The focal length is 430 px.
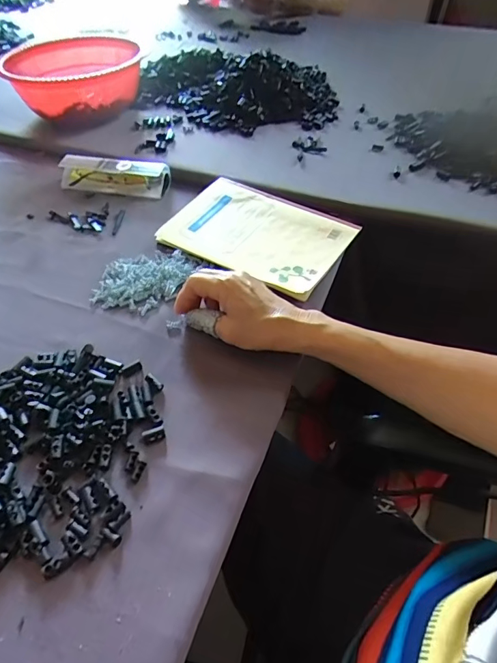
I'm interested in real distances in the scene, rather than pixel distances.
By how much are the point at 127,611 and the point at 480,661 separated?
0.206 m

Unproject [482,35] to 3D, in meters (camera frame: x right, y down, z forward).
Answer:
(0.588, -0.744, 1.072)

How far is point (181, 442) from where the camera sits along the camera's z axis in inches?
13.83

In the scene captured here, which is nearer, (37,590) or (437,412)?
(37,590)

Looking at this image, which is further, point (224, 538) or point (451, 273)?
point (451, 273)

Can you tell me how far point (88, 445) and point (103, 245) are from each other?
0.280 metres

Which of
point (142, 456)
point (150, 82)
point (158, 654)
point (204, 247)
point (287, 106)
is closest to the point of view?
point (158, 654)

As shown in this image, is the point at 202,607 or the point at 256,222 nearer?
the point at 202,607

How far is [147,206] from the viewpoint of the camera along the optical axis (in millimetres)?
598

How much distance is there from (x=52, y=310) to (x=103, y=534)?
253mm

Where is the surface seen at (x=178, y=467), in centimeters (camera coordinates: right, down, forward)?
(-5.5, 10.5, 33.8)

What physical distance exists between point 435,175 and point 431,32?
667 mm

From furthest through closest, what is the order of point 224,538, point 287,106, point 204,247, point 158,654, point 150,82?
point 150,82, point 287,106, point 204,247, point 224,538, point 158,654

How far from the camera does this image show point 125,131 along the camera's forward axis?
74.6 centimetres

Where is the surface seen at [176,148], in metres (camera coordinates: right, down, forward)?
(-0.117, -0.298, 0.694)

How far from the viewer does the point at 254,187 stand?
0.577 metres

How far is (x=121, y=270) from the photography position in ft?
1.612

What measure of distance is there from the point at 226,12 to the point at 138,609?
150.6cm

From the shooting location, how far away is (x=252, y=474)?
33.8 cm

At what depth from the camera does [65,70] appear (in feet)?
2.594

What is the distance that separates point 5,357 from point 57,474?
0.495 feet

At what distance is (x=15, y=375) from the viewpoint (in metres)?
0.393

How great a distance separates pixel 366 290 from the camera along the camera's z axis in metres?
0.647
